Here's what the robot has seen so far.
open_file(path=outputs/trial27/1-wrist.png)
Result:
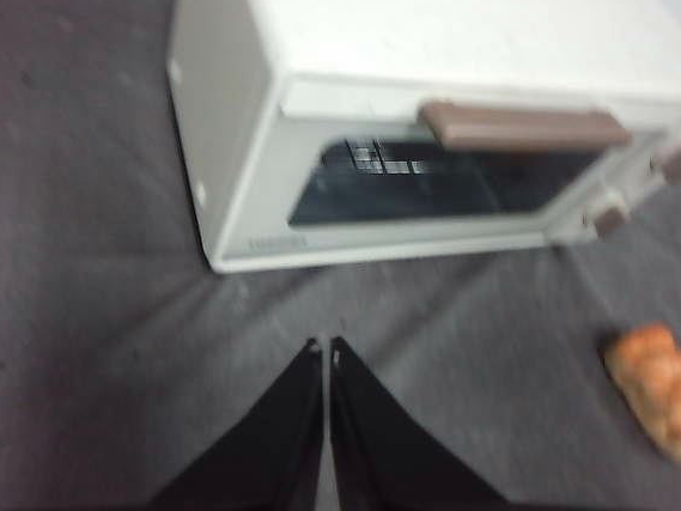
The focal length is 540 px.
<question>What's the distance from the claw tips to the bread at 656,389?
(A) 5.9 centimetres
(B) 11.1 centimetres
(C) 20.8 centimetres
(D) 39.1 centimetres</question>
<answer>(D)</answer>
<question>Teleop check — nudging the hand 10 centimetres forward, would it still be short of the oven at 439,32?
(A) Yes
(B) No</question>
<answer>(A)</answer>
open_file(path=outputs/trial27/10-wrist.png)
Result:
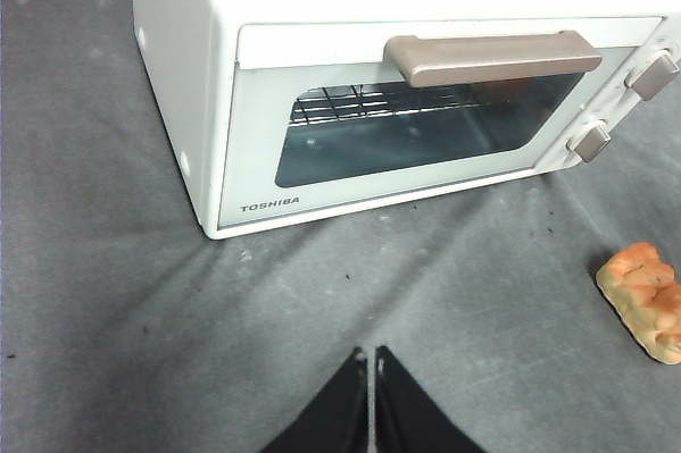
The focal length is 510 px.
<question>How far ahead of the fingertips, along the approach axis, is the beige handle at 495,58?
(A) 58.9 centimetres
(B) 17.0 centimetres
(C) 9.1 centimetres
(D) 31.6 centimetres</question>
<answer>(B)</answer>
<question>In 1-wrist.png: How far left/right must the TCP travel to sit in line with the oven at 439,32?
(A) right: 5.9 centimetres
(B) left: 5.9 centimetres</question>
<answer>(A)</answer>
